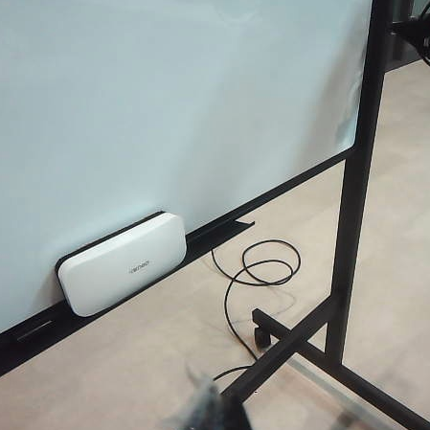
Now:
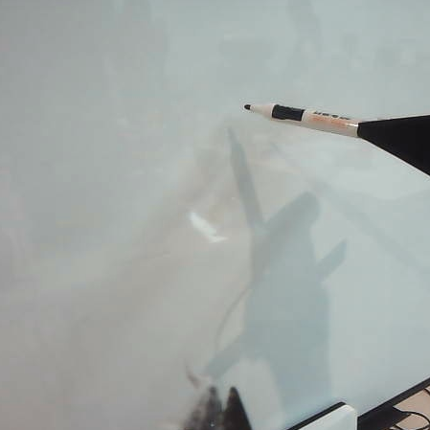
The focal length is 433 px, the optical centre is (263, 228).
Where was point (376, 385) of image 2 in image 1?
[210, 191]
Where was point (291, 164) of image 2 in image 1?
out of view
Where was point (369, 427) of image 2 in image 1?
[203, 243]
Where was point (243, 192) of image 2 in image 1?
out of view
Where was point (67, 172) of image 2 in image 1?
out of view
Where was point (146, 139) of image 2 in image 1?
out of view
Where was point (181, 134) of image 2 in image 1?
out of view
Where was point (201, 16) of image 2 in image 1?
out of view
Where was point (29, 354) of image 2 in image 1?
out of view
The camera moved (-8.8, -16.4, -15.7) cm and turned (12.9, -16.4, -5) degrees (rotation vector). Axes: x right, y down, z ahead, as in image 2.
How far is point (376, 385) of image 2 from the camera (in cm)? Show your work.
In image 1: (210, 191)
Lens distortion: small
With the camera's turn undone = (210, 191) rotated by (-12.9, 16.4, 5) degrees = (334, 291)
Disparity in y = 291 - 385 = -94 px
Pixels from centre = 291 - 228 = 63 px
Depth = (focal length * move down - pixels from centre * move ahead) / disparity = (433 * (-16.4) - 63 * (-15.7)) / (-94) = (-7101.2 - (-989.1)) / (-94) = -6112.1 / (-94) = 65.0 cm
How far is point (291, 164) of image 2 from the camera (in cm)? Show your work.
In image 1: out of view, so can't triangulate
Depth by eye ≈ 46.5 cm
